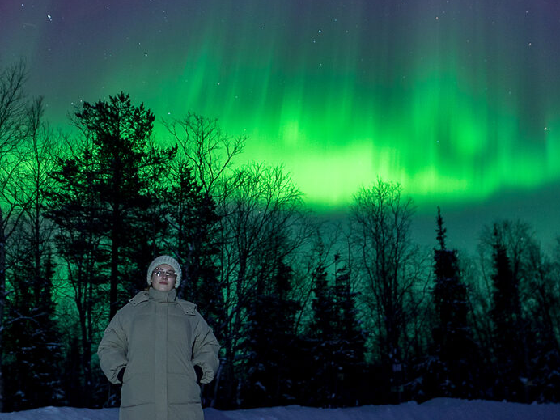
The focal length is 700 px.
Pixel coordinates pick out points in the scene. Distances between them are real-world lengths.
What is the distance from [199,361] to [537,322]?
63.2 meters

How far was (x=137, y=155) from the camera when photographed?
27.1 m

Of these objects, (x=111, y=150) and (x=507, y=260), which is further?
(x=507, y=260)

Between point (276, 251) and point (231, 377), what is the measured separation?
17.1ft

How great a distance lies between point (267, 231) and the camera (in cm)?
2795

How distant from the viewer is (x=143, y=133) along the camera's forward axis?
27499 mm

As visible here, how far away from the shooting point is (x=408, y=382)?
155ft

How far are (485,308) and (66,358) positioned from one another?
3662 centimetres

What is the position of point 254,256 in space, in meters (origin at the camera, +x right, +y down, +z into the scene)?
(-1.08, 1.80, 27.60)

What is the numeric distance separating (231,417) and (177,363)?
1134cm

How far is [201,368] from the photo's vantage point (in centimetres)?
553

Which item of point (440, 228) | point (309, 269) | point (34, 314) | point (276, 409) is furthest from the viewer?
point (440, 228)

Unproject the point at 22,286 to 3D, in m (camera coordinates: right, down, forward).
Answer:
(-10.91, 3.22, 28.91)

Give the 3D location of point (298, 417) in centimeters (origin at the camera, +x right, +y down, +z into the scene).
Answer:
(39, 525, 1843)

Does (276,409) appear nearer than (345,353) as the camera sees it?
Yes

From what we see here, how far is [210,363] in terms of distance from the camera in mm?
5394

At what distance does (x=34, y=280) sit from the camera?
27.3 metres

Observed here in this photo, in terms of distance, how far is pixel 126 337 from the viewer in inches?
212

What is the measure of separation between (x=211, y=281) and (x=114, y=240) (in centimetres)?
407

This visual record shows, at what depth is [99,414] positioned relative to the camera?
12676mm

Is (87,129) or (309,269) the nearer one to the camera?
(87,129)

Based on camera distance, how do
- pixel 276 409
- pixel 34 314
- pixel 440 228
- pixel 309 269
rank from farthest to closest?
pixel 440 228 → pixel 309 269 → pixel 34 314 → pixel 276 409

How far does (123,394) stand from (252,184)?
22.3 meters
